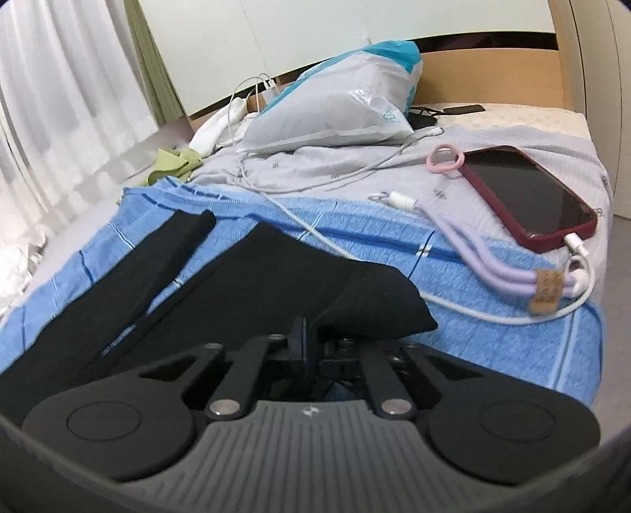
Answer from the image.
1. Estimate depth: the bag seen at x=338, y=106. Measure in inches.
14.4 in
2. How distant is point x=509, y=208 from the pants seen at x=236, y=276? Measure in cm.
22.1 cm
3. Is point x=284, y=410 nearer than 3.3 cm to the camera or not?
nope
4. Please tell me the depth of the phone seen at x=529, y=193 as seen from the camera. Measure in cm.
18.7 cm
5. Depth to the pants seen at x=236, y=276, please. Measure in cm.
23.5 cm
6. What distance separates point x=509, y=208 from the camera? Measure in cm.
18.3 cm
